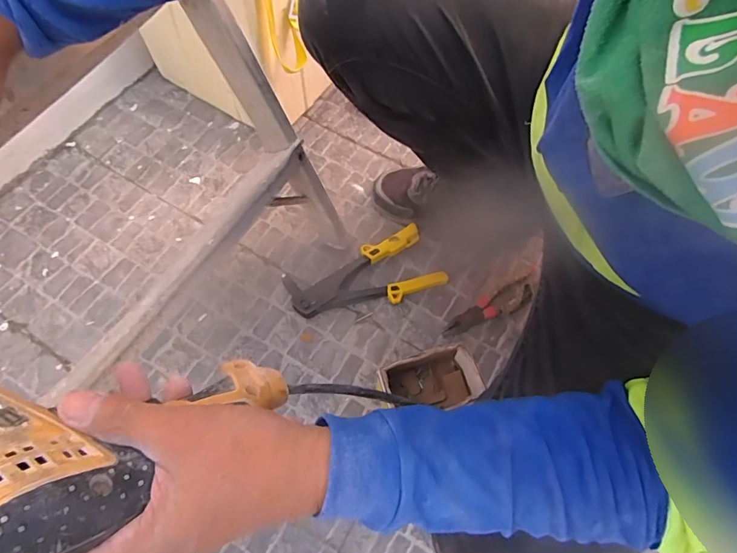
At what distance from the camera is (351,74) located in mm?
432

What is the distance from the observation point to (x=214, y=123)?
887 mm

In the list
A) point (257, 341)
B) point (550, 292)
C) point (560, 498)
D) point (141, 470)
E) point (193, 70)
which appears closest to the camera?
point (141, 470)

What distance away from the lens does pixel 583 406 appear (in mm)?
271

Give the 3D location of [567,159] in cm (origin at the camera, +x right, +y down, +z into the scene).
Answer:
(14.1, -8.3, 31.7)

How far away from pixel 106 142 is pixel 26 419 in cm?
82.9

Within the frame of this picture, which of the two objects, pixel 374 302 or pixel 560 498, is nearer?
pixel 560 498

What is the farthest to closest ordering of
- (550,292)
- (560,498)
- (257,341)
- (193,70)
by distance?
(193,70), (257,341), (550,292), (560,498)

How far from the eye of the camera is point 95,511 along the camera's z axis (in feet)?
0.598

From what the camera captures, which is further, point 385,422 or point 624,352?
point 624,352

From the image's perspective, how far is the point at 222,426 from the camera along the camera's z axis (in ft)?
0.669

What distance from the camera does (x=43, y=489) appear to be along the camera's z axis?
0.173 m

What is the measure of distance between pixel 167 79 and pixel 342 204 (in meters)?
0.469

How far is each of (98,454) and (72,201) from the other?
2.502 ft

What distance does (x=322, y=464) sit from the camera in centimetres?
20.8

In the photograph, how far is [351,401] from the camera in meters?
0.677

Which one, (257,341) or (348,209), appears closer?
(257,341)

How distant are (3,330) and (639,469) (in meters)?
0.843

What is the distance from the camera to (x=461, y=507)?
0.229m

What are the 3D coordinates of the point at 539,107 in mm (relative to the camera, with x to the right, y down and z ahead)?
(145, -143, 378)

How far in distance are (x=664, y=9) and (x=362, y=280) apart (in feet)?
2.050

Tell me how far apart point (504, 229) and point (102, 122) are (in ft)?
2.624

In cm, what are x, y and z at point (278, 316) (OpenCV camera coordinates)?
(-14.7, 6.5, 73.0)
